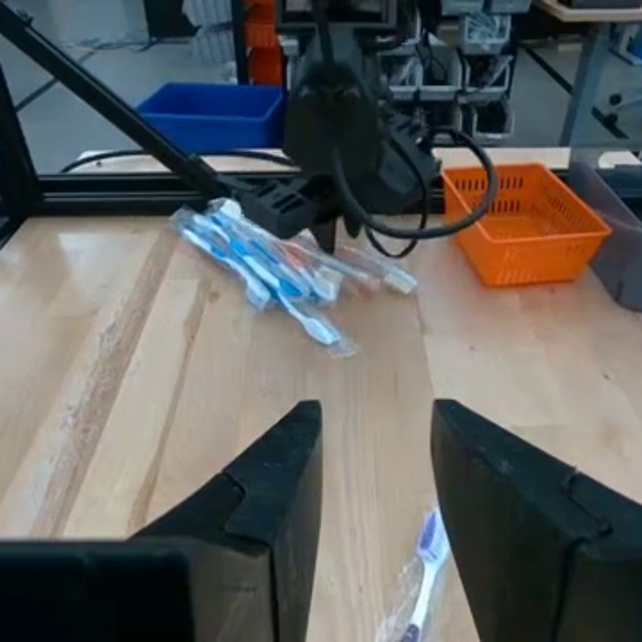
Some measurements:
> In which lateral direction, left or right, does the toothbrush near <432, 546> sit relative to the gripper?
Right.
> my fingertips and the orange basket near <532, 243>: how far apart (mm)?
426 mm.
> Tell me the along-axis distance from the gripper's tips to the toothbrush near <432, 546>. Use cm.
16.5 cm.
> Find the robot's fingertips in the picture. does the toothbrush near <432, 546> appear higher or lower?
Lower.
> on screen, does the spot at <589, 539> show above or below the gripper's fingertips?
Below.
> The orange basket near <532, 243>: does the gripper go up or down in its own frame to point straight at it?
Down.
